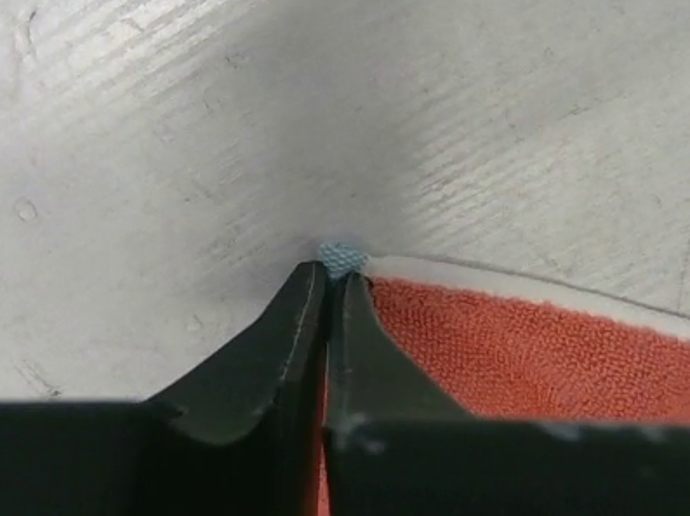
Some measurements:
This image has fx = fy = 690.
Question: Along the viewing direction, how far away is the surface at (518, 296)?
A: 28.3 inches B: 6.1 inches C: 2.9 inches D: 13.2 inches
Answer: B

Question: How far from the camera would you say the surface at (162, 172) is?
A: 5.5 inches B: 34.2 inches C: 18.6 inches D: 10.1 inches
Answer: A

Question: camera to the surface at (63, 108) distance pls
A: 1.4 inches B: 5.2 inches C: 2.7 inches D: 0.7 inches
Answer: B

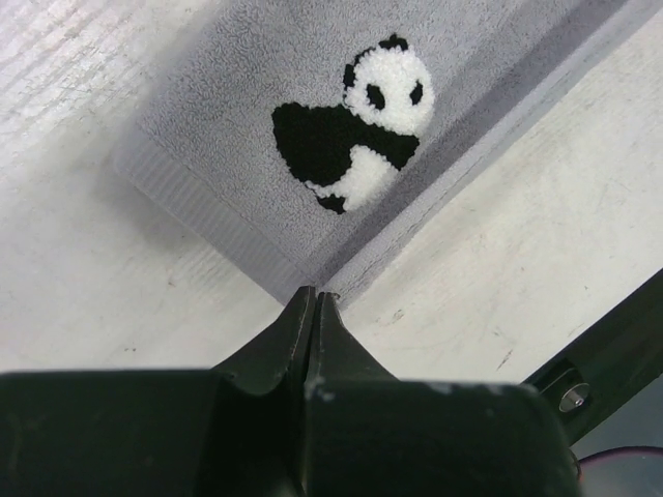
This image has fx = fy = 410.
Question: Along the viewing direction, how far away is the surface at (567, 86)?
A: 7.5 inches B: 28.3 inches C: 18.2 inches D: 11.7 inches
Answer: A

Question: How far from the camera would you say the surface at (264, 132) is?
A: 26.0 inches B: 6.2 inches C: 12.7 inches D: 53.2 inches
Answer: B

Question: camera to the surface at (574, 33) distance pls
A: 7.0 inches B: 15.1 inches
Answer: A

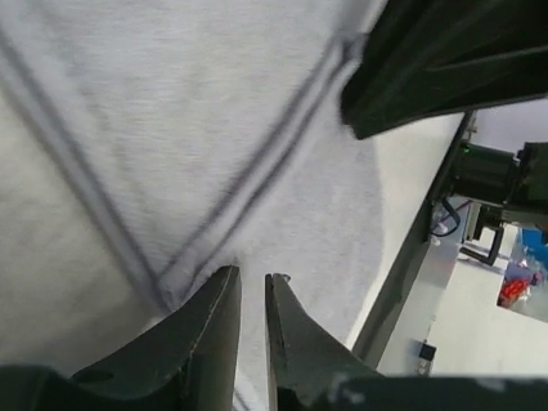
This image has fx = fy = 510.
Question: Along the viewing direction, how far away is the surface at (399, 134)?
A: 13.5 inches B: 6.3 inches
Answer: A

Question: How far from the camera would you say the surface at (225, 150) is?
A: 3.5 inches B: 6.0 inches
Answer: B

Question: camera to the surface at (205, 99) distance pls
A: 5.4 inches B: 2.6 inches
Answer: A

